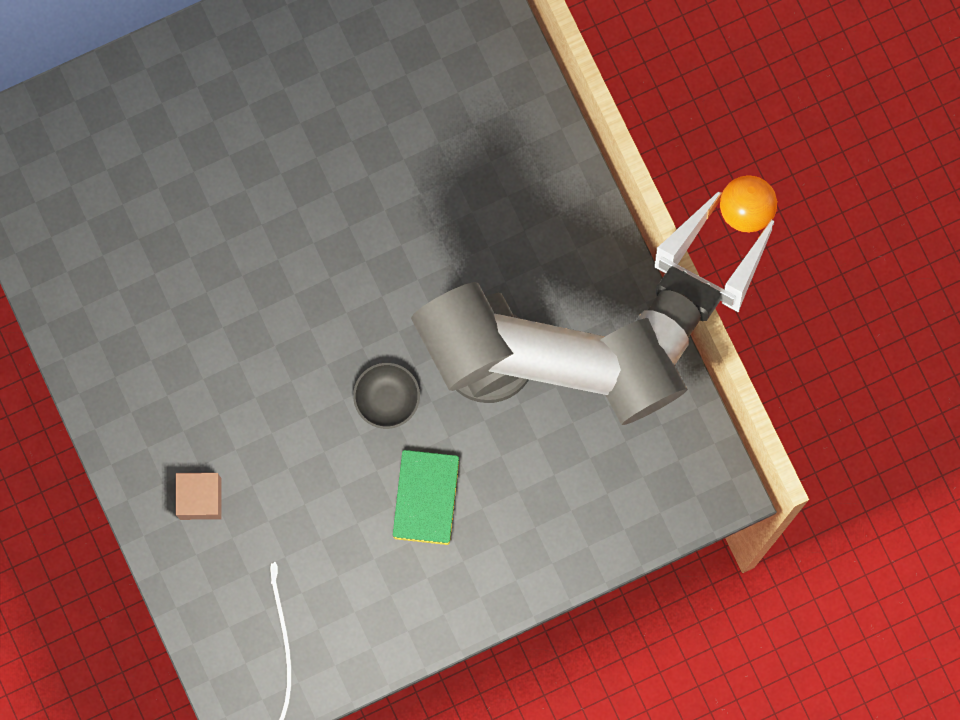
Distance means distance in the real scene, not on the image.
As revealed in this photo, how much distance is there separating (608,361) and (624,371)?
2.3 centimetres

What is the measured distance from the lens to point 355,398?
13.299 ft

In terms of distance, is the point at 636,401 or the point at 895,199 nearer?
the point at 636,401

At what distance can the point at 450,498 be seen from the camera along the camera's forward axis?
4.03 m

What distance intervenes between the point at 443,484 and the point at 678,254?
419mm

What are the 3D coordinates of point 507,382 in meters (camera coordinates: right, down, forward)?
(0.035, 0.028, 4.017)

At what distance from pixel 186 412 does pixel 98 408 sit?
11.3 centimetres

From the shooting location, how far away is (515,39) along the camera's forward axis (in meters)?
4.16

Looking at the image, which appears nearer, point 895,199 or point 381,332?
point 381,332

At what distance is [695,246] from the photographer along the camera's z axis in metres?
4.89

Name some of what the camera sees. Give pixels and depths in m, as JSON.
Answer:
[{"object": "sponge", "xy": [425, 497], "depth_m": 4.031}, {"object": "bowl", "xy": [386, 395], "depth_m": 4.077}]

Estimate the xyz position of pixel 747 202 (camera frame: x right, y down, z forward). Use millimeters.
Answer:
(335, -197, 3975)

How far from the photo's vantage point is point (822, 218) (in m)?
4.90

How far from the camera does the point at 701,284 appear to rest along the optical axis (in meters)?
3.94

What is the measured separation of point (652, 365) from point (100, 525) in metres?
1.28

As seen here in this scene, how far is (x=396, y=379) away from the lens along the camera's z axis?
4078 mm

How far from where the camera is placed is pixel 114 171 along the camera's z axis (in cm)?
413.2

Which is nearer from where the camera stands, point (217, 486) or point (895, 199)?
point (217, 486)
